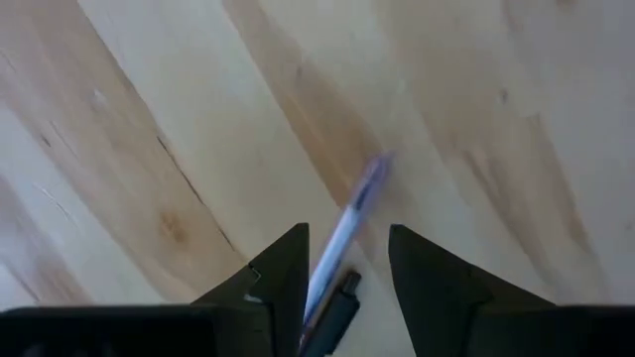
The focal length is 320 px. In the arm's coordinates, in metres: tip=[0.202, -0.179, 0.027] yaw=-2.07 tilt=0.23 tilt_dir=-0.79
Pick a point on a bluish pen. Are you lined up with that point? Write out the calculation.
Bluish pen: at (346, 223)
Spot straight below the gripper: (340, 218)
Offset right in the image: about 0.004 m
Offset up in the image: about -0.003 m
Image right, in the arm's axes = (cos(yaw), sin(yaw)) = (cos(-2.07), sin(-2.07)) = (-0.479, -0.878)
Image up, in the arm's axes = (-sin(yaw), cos(yaw)) = (0.878, -0.479)
Move = offset right * image right + offset up * image up = 0.004 * (-0.479, -0.878) + (-0.003) * (0.878, -0.479) = (-0.005, -0.002) m
Goal = tip + move = (0.202, -0.179) + (-0.005, -0.002) = (0.197, -0.181) m
Distance to move = sqrt((-0.005)^2 + (-0.002)^2) = 0.005 m
Lined up (within 0.02 m)? 0.005 < 0.02, so yes
